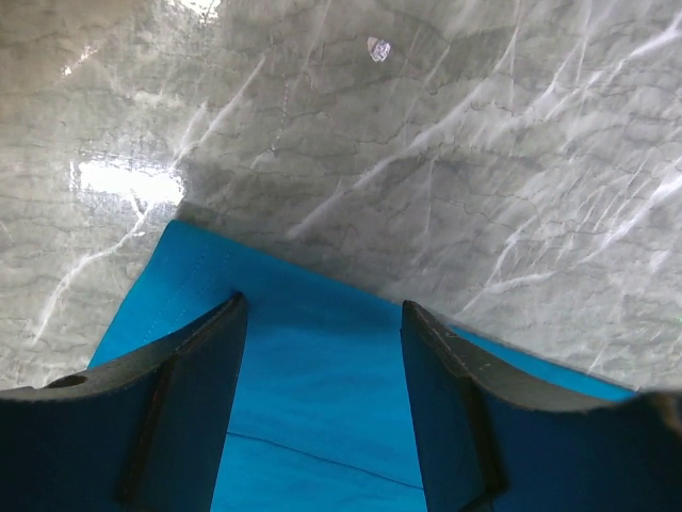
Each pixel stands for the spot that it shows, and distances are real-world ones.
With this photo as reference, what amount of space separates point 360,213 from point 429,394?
0.07 m

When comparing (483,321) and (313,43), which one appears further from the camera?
(483,321)

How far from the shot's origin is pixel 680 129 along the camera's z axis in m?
0.15

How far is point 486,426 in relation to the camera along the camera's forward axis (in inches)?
2.56

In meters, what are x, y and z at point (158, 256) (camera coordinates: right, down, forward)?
(-0.062, -0.001, 0.143)

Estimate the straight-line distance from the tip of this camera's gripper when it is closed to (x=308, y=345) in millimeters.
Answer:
26

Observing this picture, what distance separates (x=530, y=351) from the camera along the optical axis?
190mm

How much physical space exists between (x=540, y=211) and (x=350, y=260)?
74 millimetres

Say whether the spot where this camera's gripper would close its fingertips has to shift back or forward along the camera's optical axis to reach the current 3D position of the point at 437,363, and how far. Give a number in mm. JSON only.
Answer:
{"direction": "back", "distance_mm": 53}

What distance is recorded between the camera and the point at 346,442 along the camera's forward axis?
0.661ft

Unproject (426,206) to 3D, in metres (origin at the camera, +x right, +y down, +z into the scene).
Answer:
(0.031, -0.019, 0.149)

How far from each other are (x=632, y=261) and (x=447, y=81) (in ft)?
0.38

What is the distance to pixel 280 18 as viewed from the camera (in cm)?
11.6

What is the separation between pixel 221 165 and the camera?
132mm

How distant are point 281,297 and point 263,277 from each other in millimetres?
10

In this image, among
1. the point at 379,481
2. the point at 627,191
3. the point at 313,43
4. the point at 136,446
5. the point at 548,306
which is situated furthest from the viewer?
the point at 379,481

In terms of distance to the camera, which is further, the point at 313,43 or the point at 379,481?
the point at 379,481

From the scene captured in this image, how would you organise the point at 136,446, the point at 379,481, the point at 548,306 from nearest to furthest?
the point at 136,446
the point at 548,306
the point at 379,481

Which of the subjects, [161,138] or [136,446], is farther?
[161,138]

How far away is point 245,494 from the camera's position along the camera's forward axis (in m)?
0.21

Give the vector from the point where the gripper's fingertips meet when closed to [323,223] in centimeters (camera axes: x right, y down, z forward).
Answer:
(0.0, -3.0, -0.3)

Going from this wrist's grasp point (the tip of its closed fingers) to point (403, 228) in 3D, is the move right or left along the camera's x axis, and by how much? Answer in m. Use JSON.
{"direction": "right", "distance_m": 0.029}

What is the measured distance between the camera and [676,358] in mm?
207

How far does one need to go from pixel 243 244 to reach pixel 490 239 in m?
0.09

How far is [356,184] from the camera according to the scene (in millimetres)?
141

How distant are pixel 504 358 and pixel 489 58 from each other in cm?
12.4

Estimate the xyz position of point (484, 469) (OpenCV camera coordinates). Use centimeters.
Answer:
(2.3, 3.3, 6.5)
